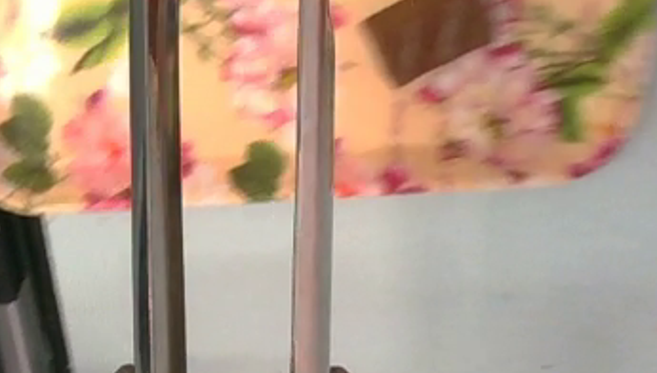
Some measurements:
Input: how far apart pixel [465, 271] and pixel [473, 128]
A: 57 mm
B: 110 mm
C: 30 mm
Output: A
Input: distance from pixel [200, 267] to pixel [267, 27]?
A: 47 mm
B: 93 mm
Output: B
Input: Please compute the straight-line distance between pixel [486, 126] and pixel [597, 25].
A: 44 mm
B: 79 mm
C: 24 mm
D: 13 mm
Output: A
Input: What's the distance from my viewpoint to pixel [200, 267]?
A: 588 mm
B: 154 mm
C: 79 mm
D: 301 mm
Output: D
Input: Let me know the depth of pixel [486, 126].
A: 155 mm
B: 85 mm
C: 281 mm
Output: C
